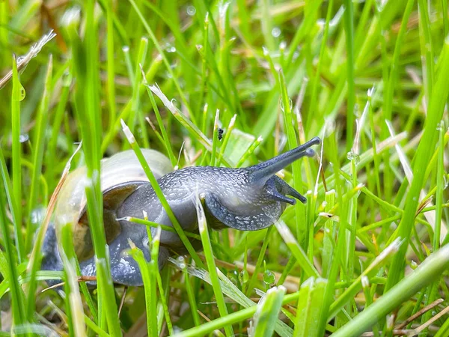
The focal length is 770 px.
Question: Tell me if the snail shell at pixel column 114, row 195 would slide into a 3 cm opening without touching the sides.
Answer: Yep.

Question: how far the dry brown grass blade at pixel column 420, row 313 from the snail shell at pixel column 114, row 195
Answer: Around 4.3 cm.

